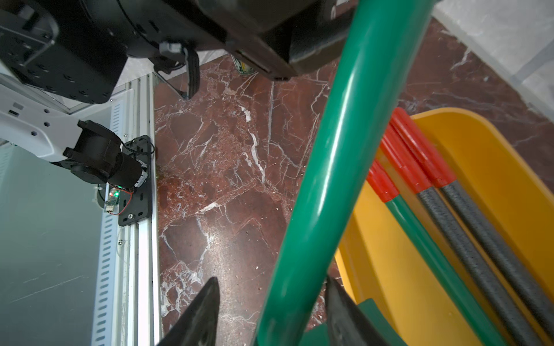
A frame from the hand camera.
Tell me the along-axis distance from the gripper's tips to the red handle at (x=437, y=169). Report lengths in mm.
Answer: 161 millimeters
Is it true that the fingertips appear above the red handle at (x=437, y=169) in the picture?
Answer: nope
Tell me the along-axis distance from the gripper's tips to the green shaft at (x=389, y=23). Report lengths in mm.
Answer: 8 millimeters
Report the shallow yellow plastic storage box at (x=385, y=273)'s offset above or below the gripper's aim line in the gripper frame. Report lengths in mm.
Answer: down: 160 millimeters
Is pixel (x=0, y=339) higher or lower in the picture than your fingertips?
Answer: lower
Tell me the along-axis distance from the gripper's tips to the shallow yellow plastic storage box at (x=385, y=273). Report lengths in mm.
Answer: 133 millimeters
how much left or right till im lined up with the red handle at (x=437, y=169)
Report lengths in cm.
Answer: right: 20.9 centimeters
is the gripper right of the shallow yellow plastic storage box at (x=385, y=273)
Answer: nope
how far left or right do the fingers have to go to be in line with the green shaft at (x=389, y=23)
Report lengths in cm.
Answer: right: 3.5 centimeters
